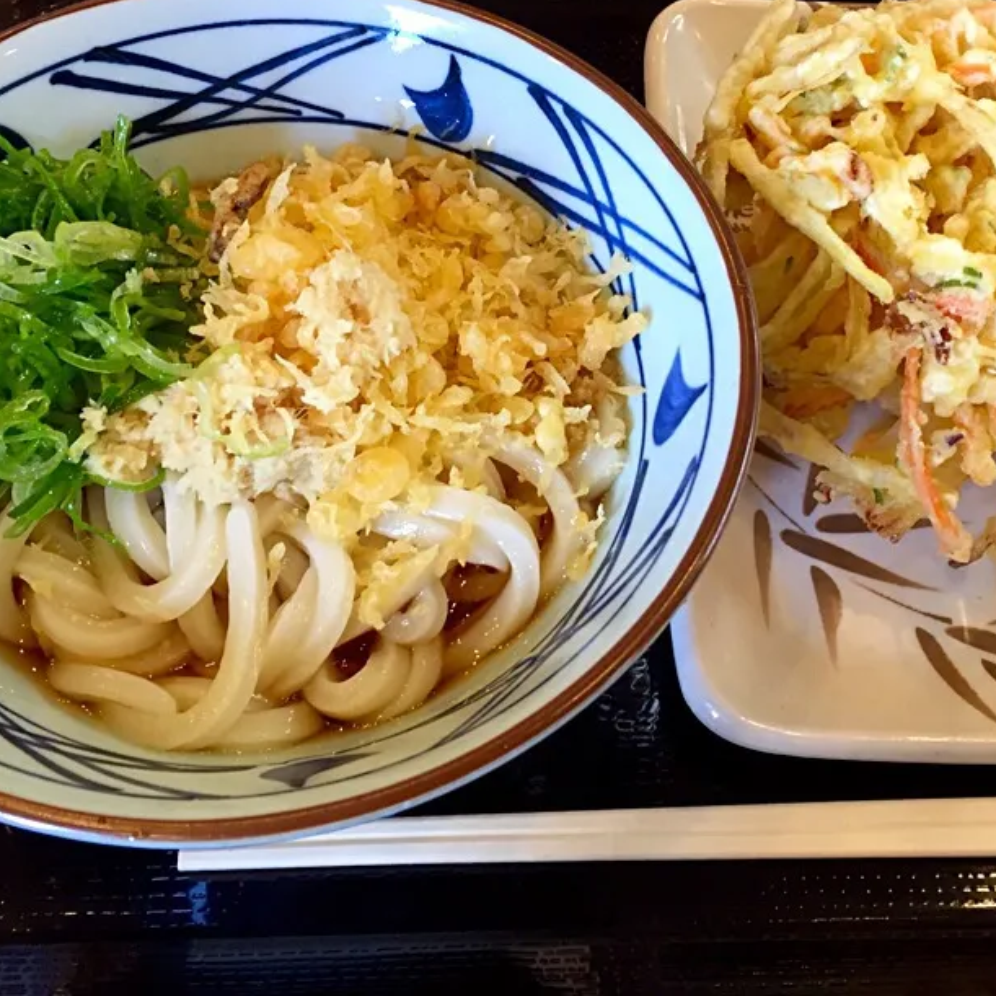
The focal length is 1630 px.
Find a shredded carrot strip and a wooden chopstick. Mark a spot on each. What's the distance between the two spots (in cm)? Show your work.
Shredded carrot strip: pixel (920, 463), depth ≈ 33.4 cm
Wooden chopstick: pixel (773, 833), depth ≈ 30.7 cm
Difference across the image ≈ 7.6 cm
Depth difference = 33.4 − 30.7 = 2.7 cm
Distance = √(difference across the image² + depth difference²) = √(7.6² + 2.7²) = 8.1 cm
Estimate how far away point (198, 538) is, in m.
0.304
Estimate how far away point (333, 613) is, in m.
0.304
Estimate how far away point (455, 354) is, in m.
0.315
